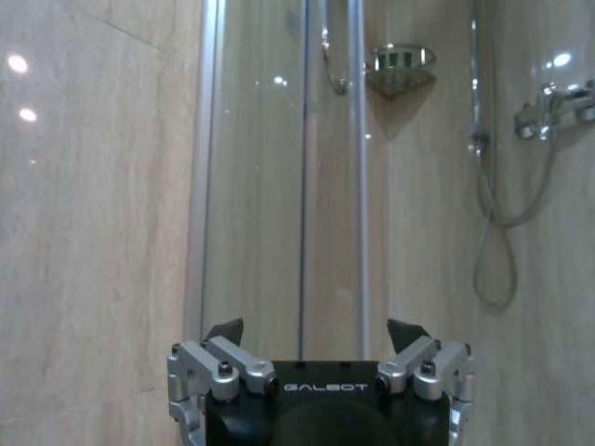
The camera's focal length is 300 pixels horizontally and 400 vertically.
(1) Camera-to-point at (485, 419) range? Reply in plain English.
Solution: Roughly 0.939 m from the viewpoint.
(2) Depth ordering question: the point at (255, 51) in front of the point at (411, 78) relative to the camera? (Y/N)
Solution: Y
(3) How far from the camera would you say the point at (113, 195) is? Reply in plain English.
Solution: 0.608 m, roughly.
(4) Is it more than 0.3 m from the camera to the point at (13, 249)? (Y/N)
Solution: Y
